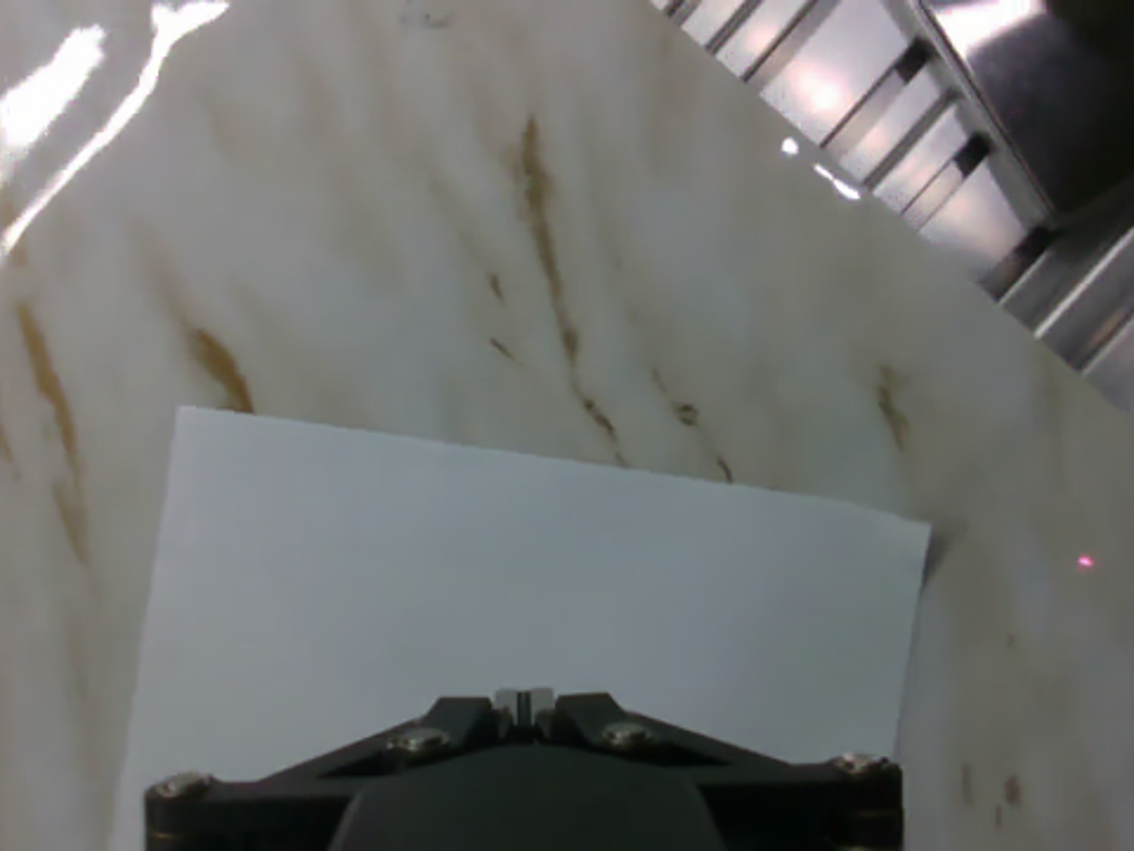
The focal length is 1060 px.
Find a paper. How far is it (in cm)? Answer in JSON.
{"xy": [398, 570], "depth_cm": 41.7}
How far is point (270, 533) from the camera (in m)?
0.422
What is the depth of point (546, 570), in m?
0.412
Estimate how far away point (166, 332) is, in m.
0.426
